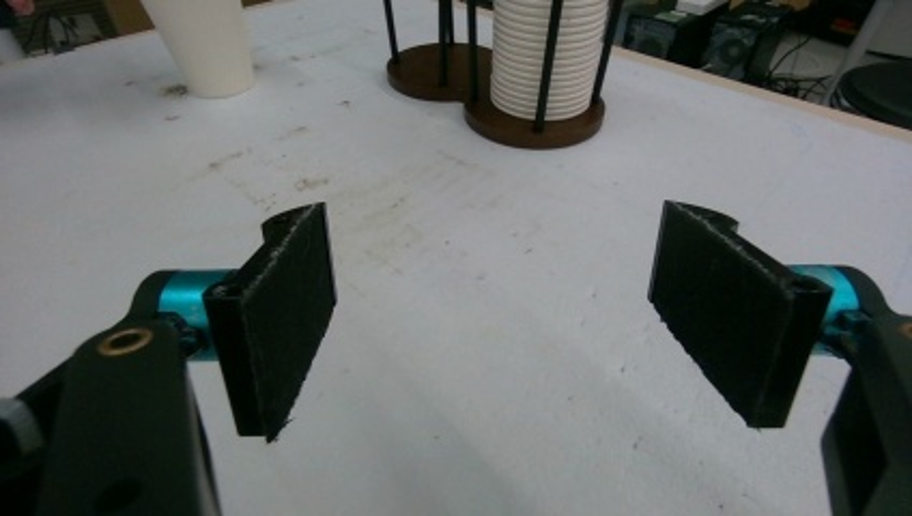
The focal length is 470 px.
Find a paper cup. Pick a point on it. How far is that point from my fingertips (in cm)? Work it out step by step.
Where the fingertips would meet: at (492, 284), depth: about 11.2 cm
Paper cup: at (201, 26), depth: about 35.4 cm
Forward = object depth - fingertip depth = 35.4 - 11.2 = 24.2 cm
Right of the fingertips: about -20.2 cm
Down from the fingertips: about -18.2 cm
Distance = sqrt(forward^2 + right^2 + down^2) = sqrt(24.2^2 + (-20.2)^2 + (-18.2)^2) = 36.4 cm
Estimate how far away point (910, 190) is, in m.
0.288
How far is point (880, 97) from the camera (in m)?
0.856
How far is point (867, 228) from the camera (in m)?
0.262
